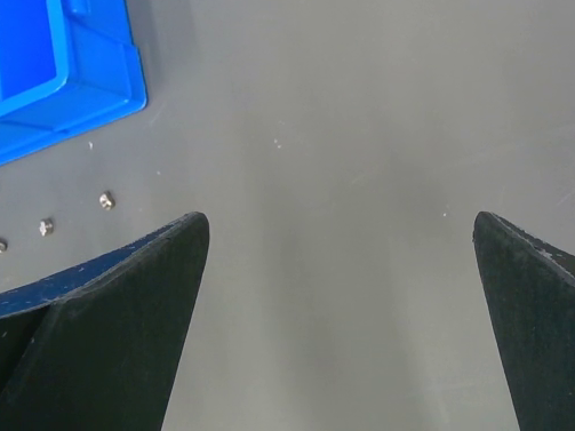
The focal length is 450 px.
**To slide the blue tray at 62,60 to the nearest side edge of the photo, which way should it move, right or left?**
Left.

**A person stands in front of the camera, facing it. Which of their hands, right or left, is farther from the small nut at 105,199?**
Left.

**Should someone behind the camera, looking the same way, grab the small nut at 105,199 with their right or left hand if they want to reach across their body?**
Right.

